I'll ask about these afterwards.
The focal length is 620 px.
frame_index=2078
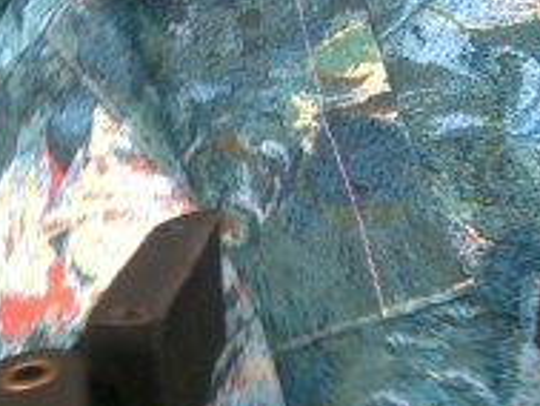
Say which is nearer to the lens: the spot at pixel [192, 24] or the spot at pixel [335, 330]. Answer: the spot at pixel [335, 330]
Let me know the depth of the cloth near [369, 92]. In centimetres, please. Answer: around 13.8 cm
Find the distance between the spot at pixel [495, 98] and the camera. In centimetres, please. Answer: around 12.6 cm
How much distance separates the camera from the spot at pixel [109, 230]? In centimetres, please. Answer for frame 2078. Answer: around 14.5 cm
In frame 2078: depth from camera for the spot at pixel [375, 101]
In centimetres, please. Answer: around 13.6 cm
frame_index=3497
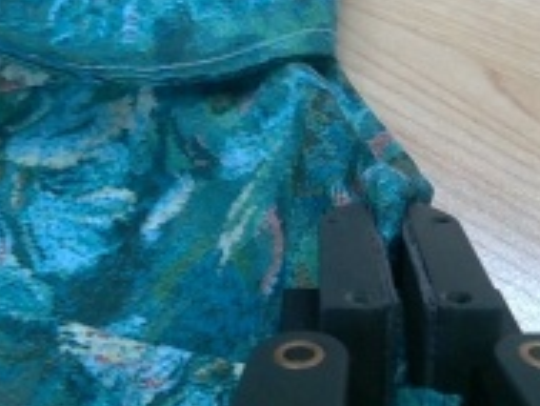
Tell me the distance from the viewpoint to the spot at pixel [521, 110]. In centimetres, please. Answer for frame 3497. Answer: around 13.1 cm
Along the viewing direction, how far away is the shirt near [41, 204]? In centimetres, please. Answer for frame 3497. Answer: around 13.9 cm
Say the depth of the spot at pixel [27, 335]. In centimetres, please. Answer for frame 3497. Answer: around 12.9 cm
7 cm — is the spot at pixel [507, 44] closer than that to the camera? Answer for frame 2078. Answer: no
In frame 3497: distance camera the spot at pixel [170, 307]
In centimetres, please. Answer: around 12.7 cm
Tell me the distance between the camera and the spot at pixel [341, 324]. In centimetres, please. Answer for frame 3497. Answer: around 7.4 cm
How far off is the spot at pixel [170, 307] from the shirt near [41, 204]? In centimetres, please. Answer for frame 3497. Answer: around 3.8 cm
